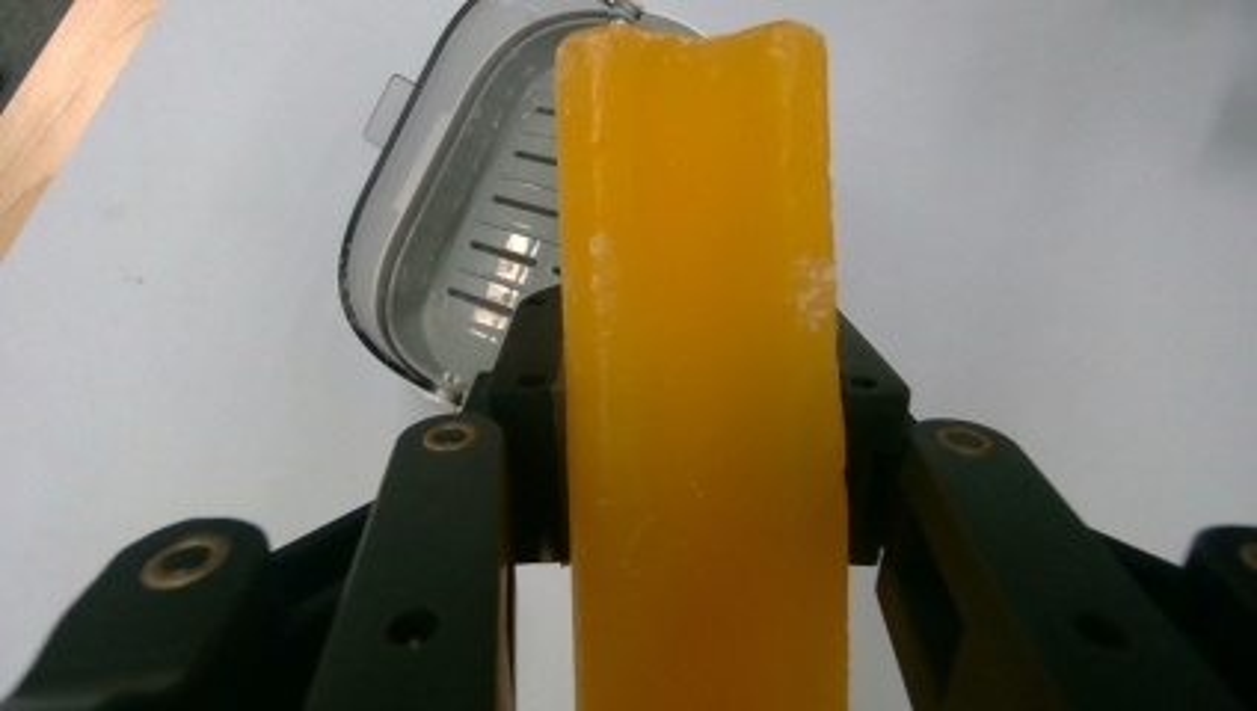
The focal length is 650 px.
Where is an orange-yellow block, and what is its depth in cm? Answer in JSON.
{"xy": [701, 291], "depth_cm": 7.7}
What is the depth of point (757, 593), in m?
0.08
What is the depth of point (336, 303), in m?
0.23
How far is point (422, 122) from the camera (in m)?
0.17
